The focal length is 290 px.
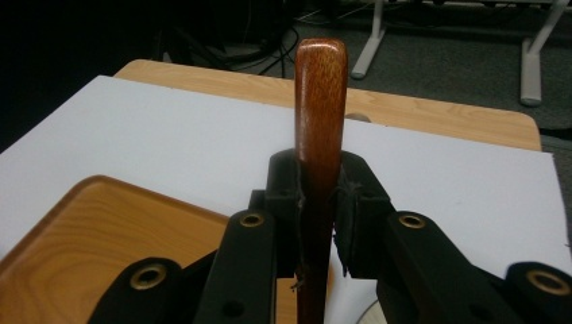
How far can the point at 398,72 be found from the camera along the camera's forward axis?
1500mm

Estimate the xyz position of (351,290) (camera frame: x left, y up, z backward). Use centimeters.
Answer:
(-6.6, -13.0, -29.5)

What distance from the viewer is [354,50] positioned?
1679 millimetres

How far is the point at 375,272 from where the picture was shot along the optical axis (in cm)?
7.9

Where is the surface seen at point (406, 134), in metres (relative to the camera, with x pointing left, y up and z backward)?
(-0.173, 0.039, -0.418)

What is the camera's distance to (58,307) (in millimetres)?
319

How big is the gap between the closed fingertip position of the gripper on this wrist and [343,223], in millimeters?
32

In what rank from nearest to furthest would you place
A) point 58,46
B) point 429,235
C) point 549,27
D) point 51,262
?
point 429,235 → point 51,262 → point 58,46 → point 549,27

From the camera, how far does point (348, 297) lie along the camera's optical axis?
0.956 feet

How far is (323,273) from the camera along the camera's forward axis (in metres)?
0.098

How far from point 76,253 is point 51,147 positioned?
23.6cm

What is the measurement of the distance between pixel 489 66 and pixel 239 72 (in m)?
1.303

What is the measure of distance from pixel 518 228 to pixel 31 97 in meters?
1.309

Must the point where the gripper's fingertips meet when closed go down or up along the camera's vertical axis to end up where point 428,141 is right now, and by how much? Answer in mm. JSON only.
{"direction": "up", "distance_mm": 35}

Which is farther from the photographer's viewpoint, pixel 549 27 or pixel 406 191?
pixel 549 27

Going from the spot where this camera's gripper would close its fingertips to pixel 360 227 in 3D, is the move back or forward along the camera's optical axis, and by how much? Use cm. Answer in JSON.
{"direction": "back", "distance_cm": 3.7}

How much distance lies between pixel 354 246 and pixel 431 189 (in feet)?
1.059

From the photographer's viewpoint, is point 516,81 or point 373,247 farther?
point 516,81

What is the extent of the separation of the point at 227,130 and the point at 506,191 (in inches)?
15.14

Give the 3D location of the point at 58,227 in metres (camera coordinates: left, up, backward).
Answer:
(0.301, -0.087, -0.386)

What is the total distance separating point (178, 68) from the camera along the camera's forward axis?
2.116 feet

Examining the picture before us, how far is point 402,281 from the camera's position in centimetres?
6.5

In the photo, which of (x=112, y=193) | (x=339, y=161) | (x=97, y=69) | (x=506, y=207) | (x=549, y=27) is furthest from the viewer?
(x=549, y=27)

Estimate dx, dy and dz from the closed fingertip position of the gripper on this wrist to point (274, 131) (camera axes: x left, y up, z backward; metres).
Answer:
(0.026, 0.053, -0.341)

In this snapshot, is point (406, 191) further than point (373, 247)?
Yes

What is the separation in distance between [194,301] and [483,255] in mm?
335

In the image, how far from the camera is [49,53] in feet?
3.360
